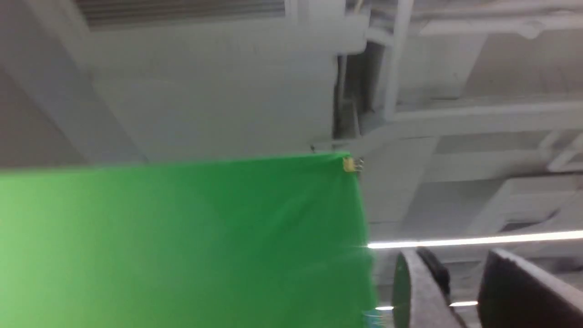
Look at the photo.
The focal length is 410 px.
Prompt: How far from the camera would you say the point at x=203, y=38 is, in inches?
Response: 26.6in

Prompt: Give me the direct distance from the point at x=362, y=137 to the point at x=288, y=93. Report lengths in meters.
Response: 0.220m

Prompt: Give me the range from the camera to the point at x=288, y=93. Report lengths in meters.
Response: 0.796m

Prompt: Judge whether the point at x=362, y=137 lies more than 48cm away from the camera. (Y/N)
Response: Y

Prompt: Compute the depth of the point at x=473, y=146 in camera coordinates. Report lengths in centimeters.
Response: 98.5cm

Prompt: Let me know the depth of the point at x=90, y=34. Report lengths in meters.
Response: 0.662m

